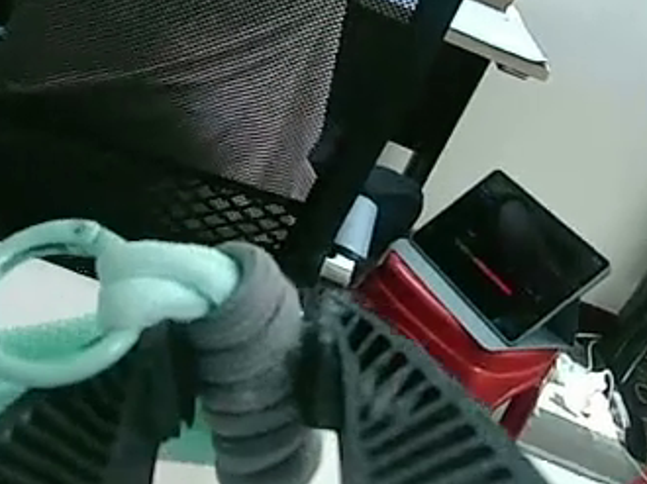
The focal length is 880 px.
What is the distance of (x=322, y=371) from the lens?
0.12 meters

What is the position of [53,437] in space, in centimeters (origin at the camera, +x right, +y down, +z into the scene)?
(-3.0, 2.2, 9.9)

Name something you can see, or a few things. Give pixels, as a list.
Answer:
- mint ring (40, 298)
- black mesh chair (169, 42)

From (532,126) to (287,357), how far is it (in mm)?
2126

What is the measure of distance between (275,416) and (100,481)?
35 millimetres

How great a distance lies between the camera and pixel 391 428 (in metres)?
0.10

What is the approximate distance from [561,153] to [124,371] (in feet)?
7.15

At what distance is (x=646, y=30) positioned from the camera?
2.04 m

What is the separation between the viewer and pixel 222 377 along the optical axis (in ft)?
0.40

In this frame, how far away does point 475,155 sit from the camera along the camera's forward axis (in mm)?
2215

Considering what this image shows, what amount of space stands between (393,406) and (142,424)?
31 mm

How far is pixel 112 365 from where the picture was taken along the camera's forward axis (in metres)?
0.11

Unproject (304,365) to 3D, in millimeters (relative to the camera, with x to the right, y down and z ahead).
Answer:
(-3, 17, 126)

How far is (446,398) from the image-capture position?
0.11m

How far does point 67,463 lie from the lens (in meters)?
0.10
